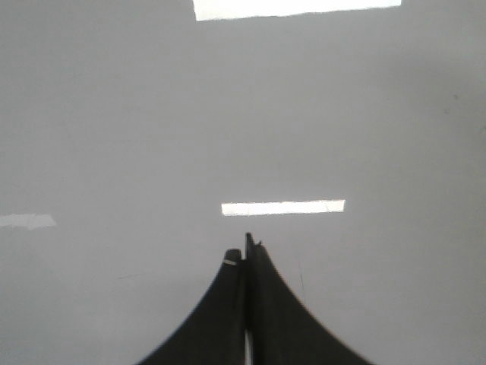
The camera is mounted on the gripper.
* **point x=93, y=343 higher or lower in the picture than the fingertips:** lower
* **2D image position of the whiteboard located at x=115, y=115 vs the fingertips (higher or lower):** higher
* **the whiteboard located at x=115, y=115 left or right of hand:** left
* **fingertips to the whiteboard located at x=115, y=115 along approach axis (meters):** 0.301
